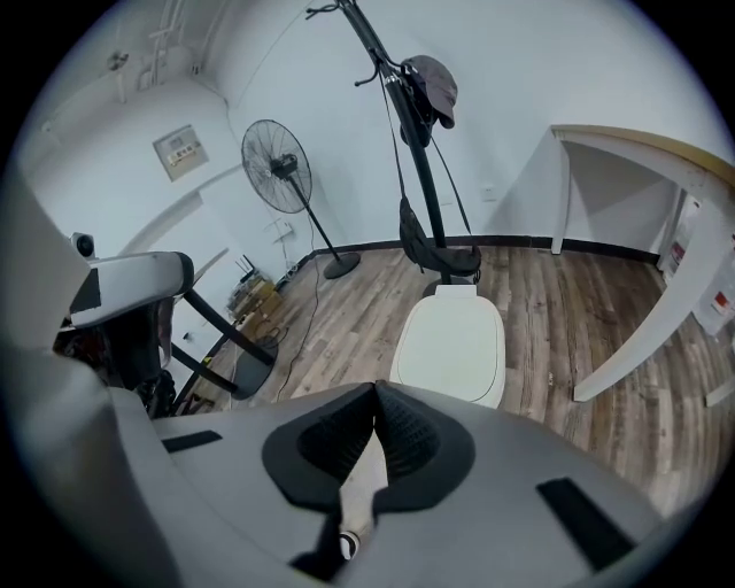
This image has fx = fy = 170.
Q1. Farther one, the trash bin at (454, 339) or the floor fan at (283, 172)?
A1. The floor fan.

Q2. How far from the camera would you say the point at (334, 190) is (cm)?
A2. 145.9 centimetres.

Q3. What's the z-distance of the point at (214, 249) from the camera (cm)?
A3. 151.2 centimetres.

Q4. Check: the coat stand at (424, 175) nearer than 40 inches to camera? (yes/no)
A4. Yes.

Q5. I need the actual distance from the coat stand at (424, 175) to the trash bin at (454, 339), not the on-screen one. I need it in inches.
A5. 22.5 inches.

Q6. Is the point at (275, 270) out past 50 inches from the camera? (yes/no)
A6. Yes.

